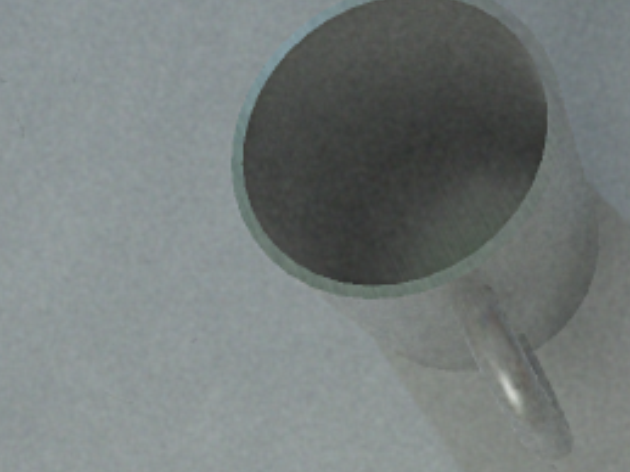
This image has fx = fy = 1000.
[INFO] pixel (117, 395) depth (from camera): 33 cm
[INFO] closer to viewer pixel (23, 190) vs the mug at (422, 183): the mug at (422, 183)
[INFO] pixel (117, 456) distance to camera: 32 cm
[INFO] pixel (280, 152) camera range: 26 cm
